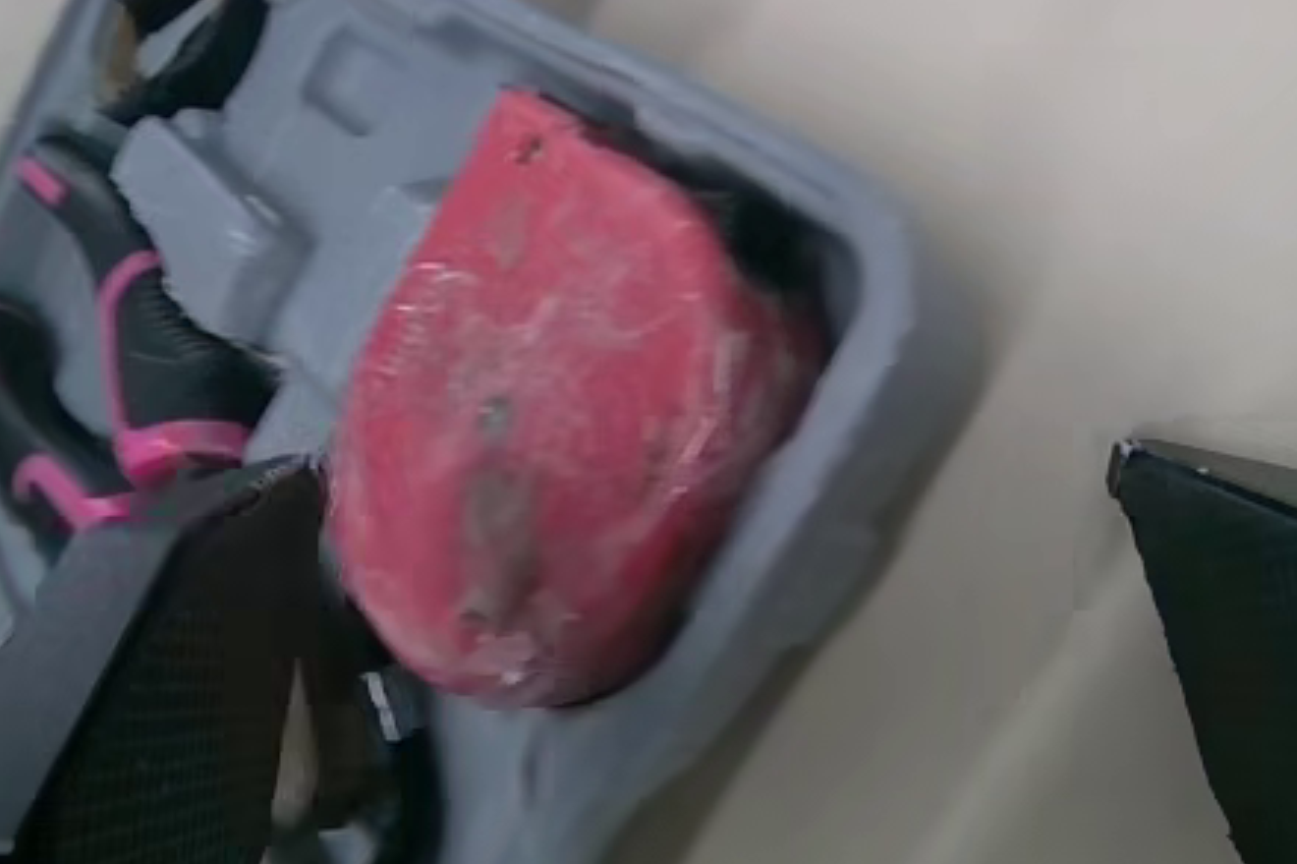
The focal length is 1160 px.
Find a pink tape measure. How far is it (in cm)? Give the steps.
Location: (543, 408)
Endpoints: (419, 674), (700, 162)
Apparent size = √((700 - 419)² + (674 - 162)²) = 584 px
Actual size ≈ 5.8 cm
Distance = focal length × actual size / apparent size = 1160 × 5.8 / 584 = 11.5 cm
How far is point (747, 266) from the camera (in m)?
0.11
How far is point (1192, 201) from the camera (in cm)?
9.7
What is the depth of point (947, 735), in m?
0.10
